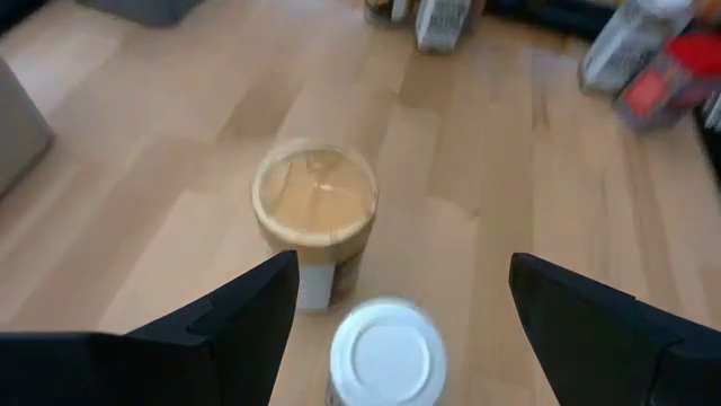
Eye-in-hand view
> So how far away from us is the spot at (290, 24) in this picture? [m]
0.41 metres.
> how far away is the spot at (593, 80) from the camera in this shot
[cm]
40 centimetres.
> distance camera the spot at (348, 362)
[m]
0.13 metres.
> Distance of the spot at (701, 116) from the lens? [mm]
409 millimetres.
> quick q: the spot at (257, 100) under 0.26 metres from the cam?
No.
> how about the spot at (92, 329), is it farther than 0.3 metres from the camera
No.
